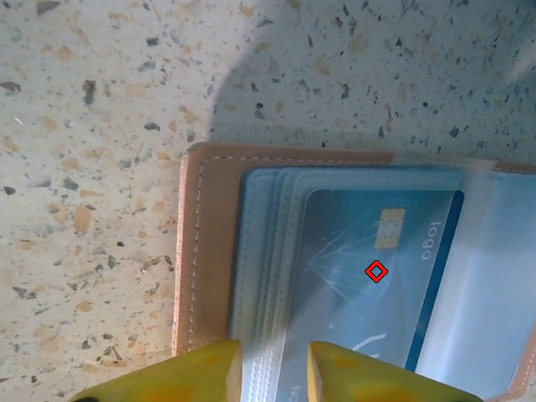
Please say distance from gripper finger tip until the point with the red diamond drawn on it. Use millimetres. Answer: ~35 mm
